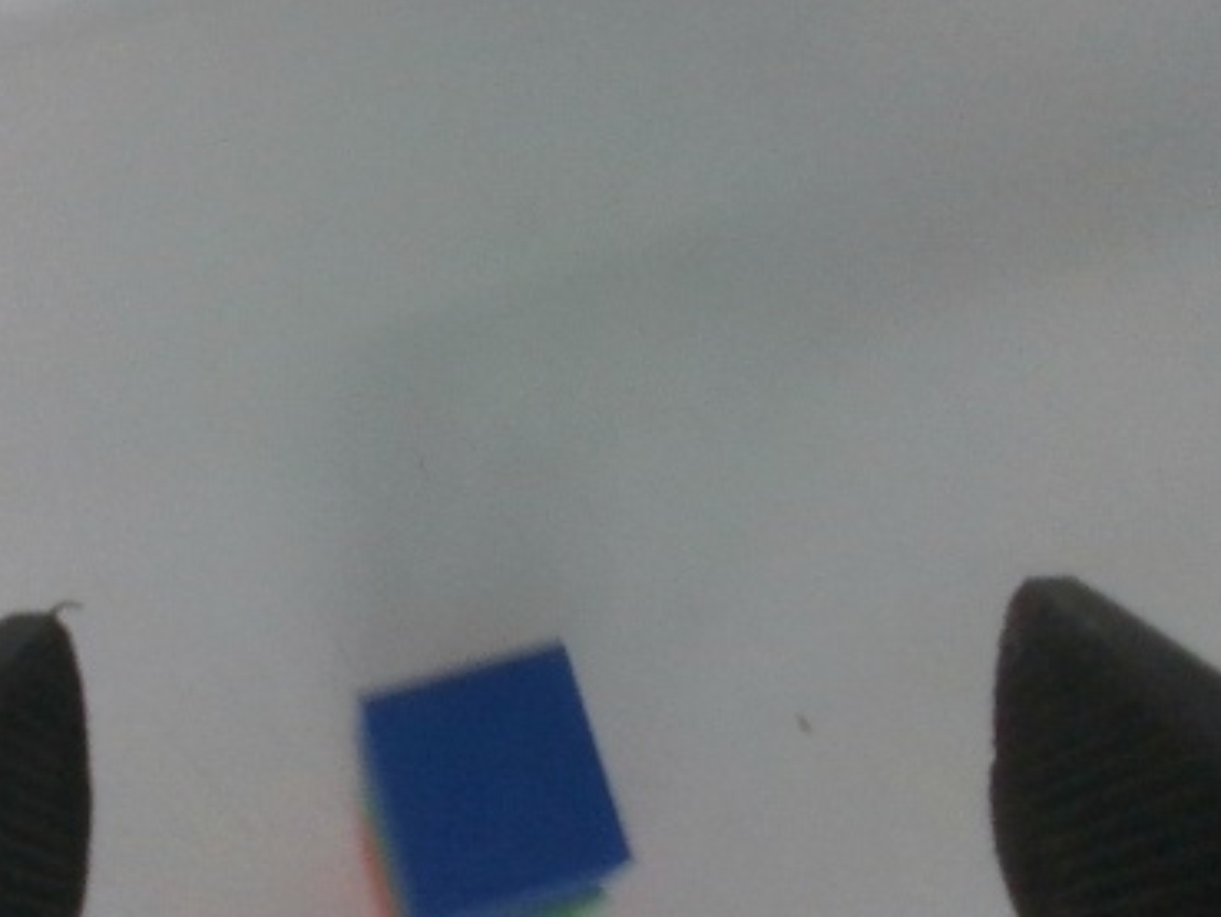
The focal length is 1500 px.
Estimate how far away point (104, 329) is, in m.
0.535
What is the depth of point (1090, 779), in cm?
10.2
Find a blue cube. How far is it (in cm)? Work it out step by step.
Position in the image: (488, 789)
Opposite edges: (376, 826), (600, 764)
Apparent size = sqrt((600 - 376)**2 + (826 - 764)**2) = 232 px
True size ~ 5.0 cm
Distance from the camera = focal length * true size / apparent size = 1500 * 5.0 / 232 = 32.3 cm
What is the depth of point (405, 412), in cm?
53.2
